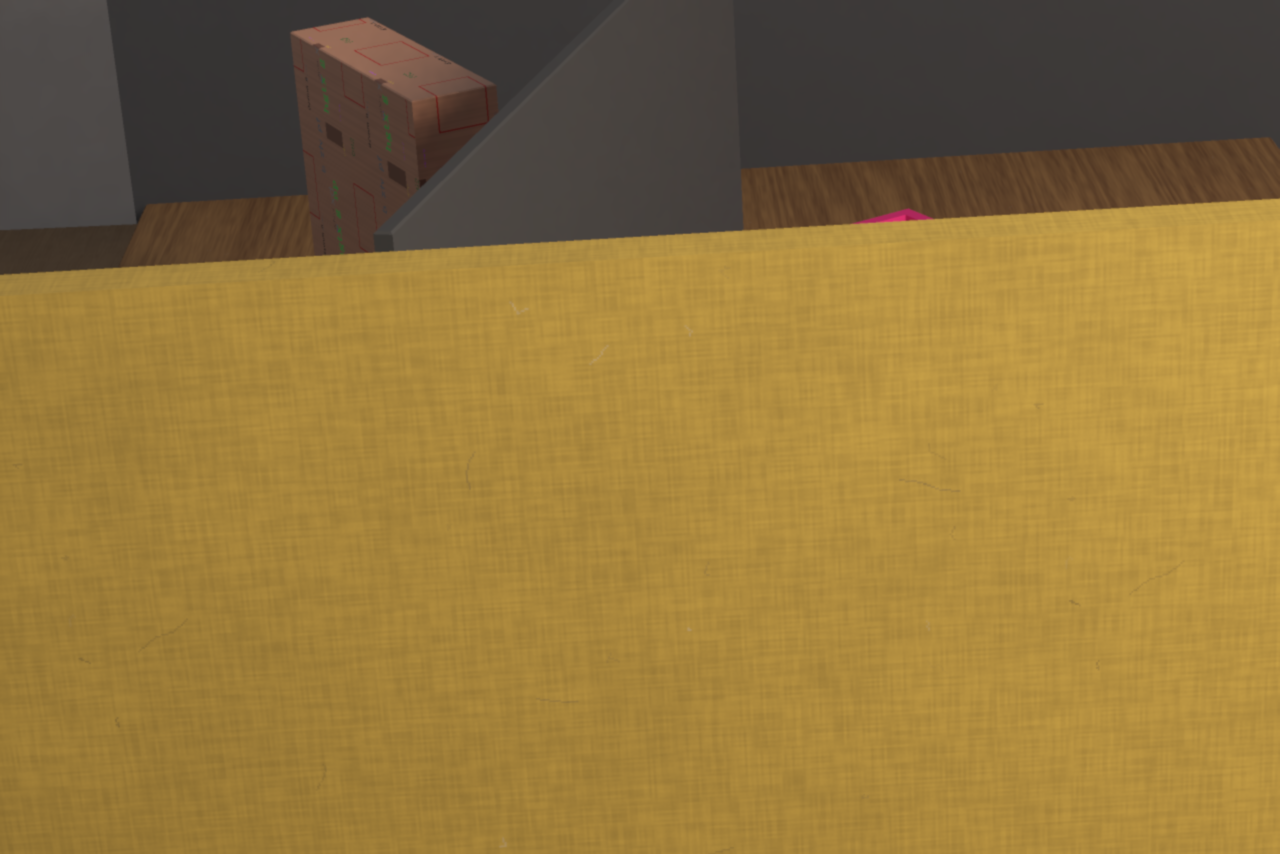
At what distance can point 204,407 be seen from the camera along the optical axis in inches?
35.78

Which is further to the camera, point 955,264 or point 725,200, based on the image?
point 725,200

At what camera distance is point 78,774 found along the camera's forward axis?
3.154 feet

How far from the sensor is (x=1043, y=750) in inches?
37.93

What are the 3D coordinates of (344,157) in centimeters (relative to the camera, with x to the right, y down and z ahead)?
(-19.5, -17.8, 187.1)

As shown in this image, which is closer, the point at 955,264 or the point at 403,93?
the point at 955,264

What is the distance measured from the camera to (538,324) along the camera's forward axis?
899 millimetres

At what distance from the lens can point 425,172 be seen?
1.761 meters

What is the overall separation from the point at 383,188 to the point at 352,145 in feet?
0.165

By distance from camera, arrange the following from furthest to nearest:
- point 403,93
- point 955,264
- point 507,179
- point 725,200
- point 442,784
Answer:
point 403,93
point 725,200
point 507,179
point 442,784
point 955,264

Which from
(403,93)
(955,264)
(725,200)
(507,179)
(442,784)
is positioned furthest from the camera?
(403,93)

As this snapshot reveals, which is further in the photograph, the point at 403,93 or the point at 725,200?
the point at 403,93

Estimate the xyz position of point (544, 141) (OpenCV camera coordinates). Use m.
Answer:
(-0.043, -0.129, 1.277)

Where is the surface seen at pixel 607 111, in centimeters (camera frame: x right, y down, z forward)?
(-1.6, -15.3, 137.3)

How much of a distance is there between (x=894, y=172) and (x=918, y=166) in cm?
2.7

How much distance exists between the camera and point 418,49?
1848 millimetres

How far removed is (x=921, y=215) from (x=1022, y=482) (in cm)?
133.9

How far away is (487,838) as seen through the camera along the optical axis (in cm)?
97.4

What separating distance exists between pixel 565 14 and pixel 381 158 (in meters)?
0.783

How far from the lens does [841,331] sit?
0.902 metres

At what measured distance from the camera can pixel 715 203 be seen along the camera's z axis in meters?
1.592

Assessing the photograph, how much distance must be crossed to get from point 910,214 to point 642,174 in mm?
838

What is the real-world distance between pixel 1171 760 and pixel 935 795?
81 millimetres
